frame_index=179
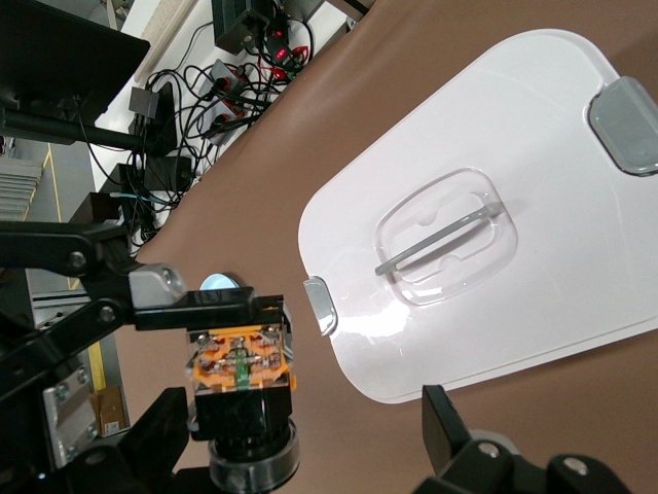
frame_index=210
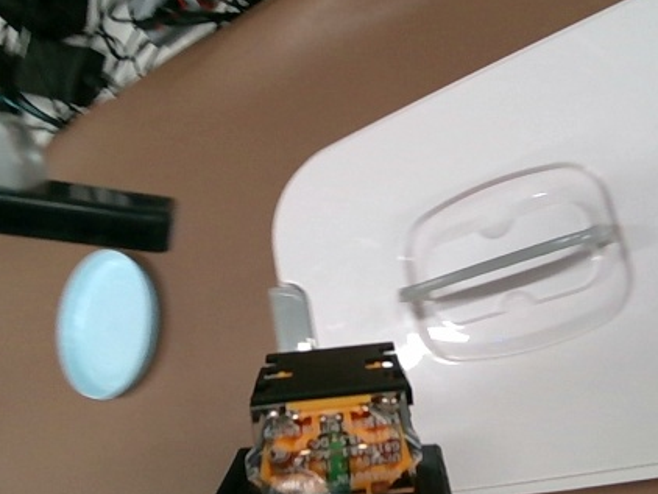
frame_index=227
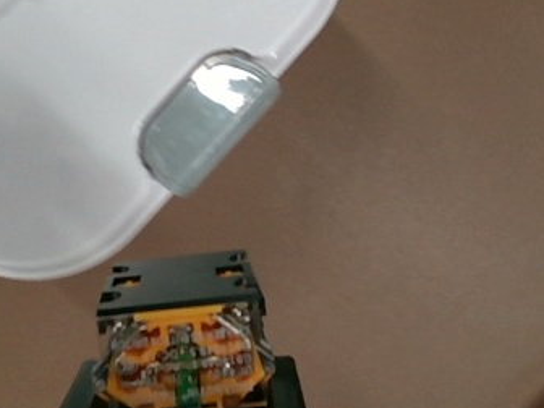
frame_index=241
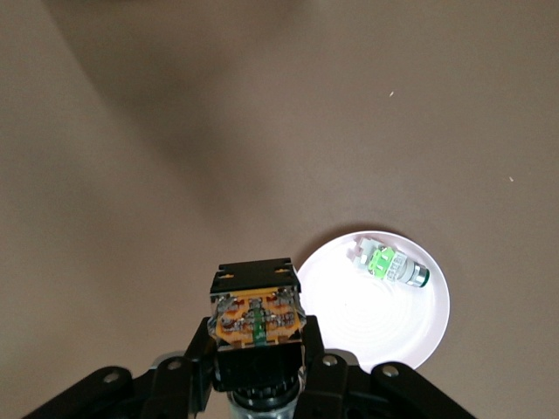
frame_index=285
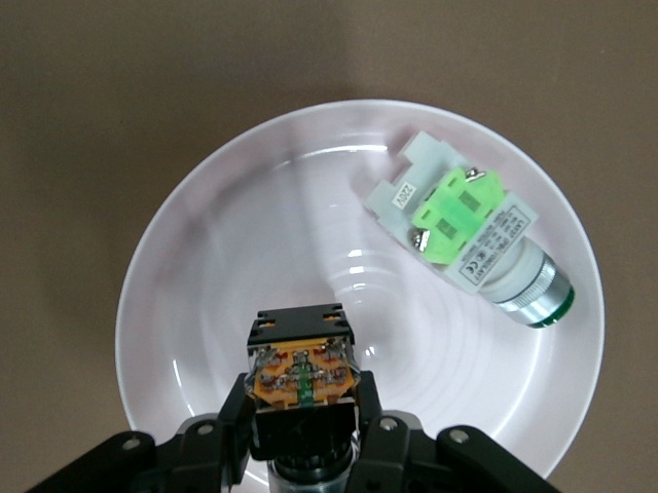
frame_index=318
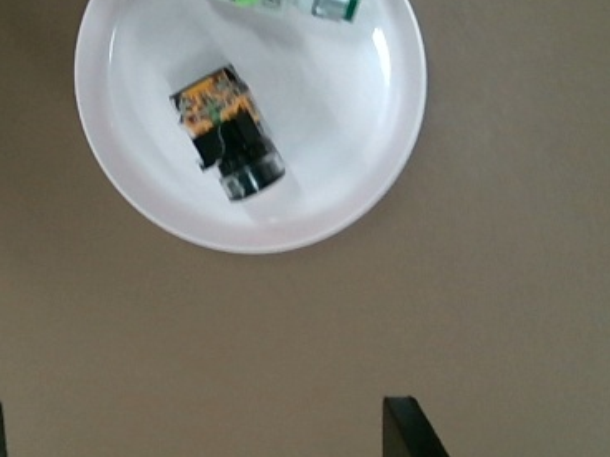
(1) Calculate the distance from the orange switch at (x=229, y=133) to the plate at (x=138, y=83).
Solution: ~6.5 centimetres
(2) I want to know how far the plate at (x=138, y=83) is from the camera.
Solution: ~34.3 centimetres
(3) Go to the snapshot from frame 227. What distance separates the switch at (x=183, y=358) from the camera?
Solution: ~12.9 centimetres
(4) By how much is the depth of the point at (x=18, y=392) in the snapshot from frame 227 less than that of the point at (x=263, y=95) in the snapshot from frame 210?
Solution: 24.8 centimetres
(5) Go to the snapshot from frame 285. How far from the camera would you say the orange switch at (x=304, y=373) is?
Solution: ~12.8 centimetres
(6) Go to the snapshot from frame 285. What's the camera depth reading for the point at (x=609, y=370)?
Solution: ~18.0 centimetres
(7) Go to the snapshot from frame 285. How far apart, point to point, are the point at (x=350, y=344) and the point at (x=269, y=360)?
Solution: ~2.7 centimetres
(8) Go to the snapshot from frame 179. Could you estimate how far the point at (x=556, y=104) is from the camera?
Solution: ~28.1 centimetres
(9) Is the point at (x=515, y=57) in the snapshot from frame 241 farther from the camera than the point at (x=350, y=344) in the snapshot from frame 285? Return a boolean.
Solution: true
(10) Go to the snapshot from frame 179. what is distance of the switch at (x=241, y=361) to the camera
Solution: ~13.9 centimetres
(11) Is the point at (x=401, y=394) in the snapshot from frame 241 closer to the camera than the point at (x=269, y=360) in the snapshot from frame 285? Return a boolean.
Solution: true
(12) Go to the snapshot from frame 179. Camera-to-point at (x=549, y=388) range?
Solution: ~42.0 centimetres
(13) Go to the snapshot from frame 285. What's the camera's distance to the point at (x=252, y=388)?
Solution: ~12.8 centimetres
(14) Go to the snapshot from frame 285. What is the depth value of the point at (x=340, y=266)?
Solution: ~15.8 centimetres
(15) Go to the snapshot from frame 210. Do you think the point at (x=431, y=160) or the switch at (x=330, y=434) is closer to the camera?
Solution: the switch at (x=330, y=434)
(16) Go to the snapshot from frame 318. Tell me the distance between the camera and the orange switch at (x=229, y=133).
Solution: ~32.4 centimetres
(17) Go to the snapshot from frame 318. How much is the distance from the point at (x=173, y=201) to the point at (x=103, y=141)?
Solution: ~5.2 centimetres
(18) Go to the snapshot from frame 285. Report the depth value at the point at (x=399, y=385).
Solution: ~16.9 centimetres
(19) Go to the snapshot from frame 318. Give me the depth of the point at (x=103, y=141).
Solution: ~34.6 centimetres
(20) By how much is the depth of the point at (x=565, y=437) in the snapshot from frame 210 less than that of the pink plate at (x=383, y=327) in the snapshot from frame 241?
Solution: 10.8 centimetres
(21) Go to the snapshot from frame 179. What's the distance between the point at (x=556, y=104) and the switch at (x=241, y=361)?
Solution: ~27.7 centimetres
